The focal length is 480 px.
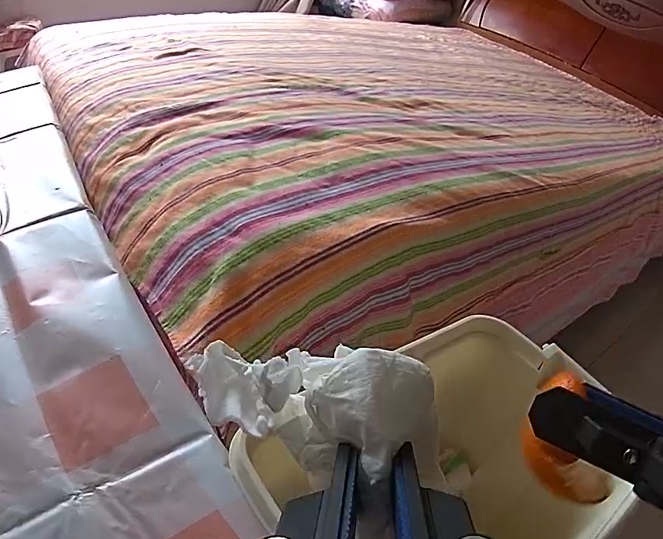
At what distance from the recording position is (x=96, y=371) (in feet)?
0.813

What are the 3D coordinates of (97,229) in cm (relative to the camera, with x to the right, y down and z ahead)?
(-19.2, -3.7, 36.2)

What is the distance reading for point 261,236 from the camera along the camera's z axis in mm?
371

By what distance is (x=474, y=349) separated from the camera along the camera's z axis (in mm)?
328

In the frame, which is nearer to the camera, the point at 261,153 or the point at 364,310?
the point at 364,310

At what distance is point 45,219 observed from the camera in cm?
36.4

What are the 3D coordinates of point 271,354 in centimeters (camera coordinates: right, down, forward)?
(-4.4, 6.0, 33.9)

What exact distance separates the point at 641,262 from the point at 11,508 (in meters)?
1.397

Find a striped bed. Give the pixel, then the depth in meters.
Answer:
(374,156), 0.517 meters

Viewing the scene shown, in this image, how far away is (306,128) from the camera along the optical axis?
1.799 feet

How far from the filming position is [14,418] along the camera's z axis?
211mm

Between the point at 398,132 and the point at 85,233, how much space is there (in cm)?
40.0

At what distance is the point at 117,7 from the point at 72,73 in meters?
1.930

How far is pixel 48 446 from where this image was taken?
204 millimetres

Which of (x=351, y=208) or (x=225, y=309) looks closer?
(x=225, y=309)

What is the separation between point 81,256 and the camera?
1.080ft

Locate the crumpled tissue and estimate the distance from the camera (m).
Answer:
[374,399], 0.114 m

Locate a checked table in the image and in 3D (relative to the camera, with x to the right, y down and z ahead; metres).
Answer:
(6, 367), at (-0.197, 0.051, 0.237)

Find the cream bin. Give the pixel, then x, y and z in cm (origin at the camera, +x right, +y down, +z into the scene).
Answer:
(476, 352), at (10.3, 5.8, 32.9)

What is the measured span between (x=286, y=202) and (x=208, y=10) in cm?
270.0

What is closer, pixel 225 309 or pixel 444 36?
pixel 225 309
